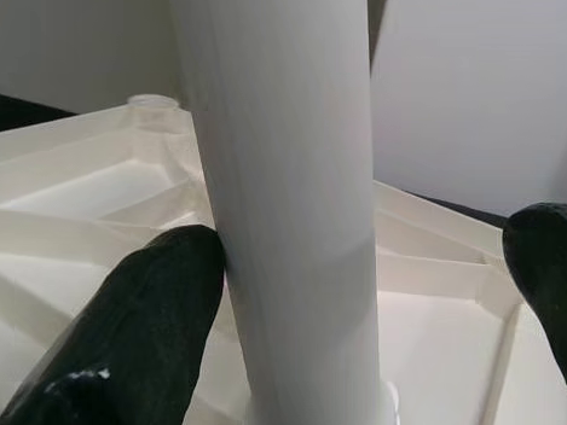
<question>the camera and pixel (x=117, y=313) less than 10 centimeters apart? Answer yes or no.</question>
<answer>yes</answer>
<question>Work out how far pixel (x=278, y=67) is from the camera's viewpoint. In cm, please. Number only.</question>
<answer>7.7</answer>
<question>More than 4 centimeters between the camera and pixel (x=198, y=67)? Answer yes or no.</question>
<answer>yes</answer>
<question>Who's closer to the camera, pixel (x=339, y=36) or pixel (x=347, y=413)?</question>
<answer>pixel (x=339, y=36)</answer>
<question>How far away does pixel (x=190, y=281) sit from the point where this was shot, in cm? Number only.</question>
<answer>8.2</answer>
